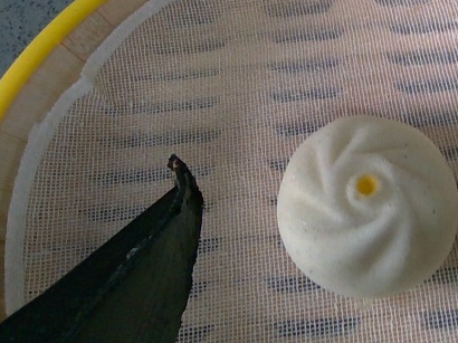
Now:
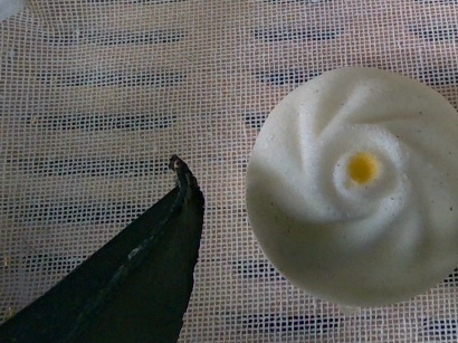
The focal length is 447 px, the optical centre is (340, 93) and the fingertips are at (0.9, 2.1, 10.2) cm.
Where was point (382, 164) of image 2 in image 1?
[380, 181]
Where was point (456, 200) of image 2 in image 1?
[437, 205]
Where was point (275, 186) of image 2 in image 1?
[303, 205]
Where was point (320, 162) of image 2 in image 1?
[336, 183]
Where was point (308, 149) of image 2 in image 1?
[326, 174]
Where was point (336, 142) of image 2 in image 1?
[346, 168]
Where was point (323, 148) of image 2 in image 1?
[337, 173]
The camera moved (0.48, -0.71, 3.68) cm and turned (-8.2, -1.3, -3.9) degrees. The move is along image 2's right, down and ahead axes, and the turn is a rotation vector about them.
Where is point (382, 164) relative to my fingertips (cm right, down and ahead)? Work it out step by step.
Same point in image 1: (380, 181)
Lens distortion: small
Without the rotation = (380, 181) rotated by (8.2, 1.3, 3.9) degrees = (386, 119)
Shift in y = 119 − 164 = -45 px
Pixels from centre = 119 − 93 = 26 px
Depth = (focal length × move down − pixels from centre × move ahead) ÷ shift = (447 × (-0.71) − 26 × 3.68) ÷ (-45) = (-317.37 − 95.68) ÷ (-45) = -413.05 ÷ (-45) = 9.2 cm
Right of the camera = (x − centre x) × depth ÷ focal length = (382 − 340) × 9.2 ÷ 447 = 0.9 cm
Down from the camera = (y − centre y) × depth ÷ focal length = (164 − 93) × 9.2 ÷ 447 = 1.5 cm
From the fingertips = (right, down, depth) − fingertips = (0.9, 1.5, 9.2) − (0.9, 2.1, 10.2) = (0.0, -0.6, -1.0) cm
Would closing now pinch that exact spot? maybe
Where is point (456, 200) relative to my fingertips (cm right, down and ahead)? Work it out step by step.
Same point in image 1: (437, 205)
Lens distortion: small
Without the rotation = (437, 205) rotated by (8.2, 1.3, 3.9) degrees = (439, 146)
Shift in y = 146 − 200 = -54 px
Pixels from centre = 146 − 93 = 53 px
Depth = (focal length × move down − pixels from centre × move ahead) ÷ shift = (447 × (-0.71) − 53 × 3.68) ÷ (-54) = (-317.37 − 195.04) ÷ (-54) = -512.41 ÷ (-54) = 9.5 cm
Right of the camera = (x − centre x) × depth ÷ focal length = (456 − 340) × 9.5 ÷ 447 = 2.5 cm
Down from the camera = (y − centre y) × depth ÷ focal length = (200 − 93) × 9.5 ÷ 447 = 2.3 cm
From the fingertips = (right, down, depth) − fingertips = (2.5, 2.3, 9.5) − (0.9, 2.1, 10.2) = (1.6, 0.2, -0.7) cm
Would closing now pinch that exact spot? yes
